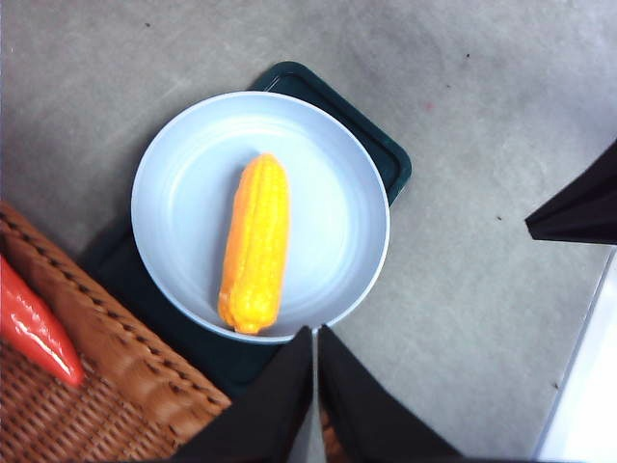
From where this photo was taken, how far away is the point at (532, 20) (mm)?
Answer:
535 millimeters
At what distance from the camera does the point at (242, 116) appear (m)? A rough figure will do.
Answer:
0.37 meters
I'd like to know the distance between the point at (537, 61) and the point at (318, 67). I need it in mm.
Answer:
276 millimeters
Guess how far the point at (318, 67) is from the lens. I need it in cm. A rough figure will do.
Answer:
43 centimeters
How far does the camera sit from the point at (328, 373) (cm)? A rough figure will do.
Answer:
9 centimeters
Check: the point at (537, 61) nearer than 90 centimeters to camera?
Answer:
yes
